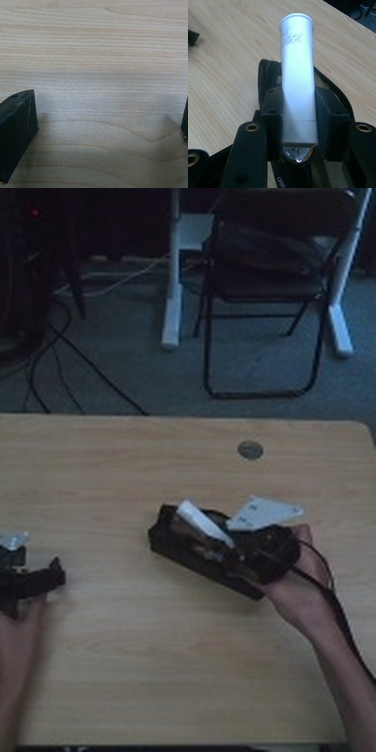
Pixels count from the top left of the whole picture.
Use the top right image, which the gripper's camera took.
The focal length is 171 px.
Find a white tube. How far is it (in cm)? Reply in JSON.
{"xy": [296, 77], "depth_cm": 10.1}
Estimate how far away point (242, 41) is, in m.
0.324
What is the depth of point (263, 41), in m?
0.332
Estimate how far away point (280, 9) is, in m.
0.402
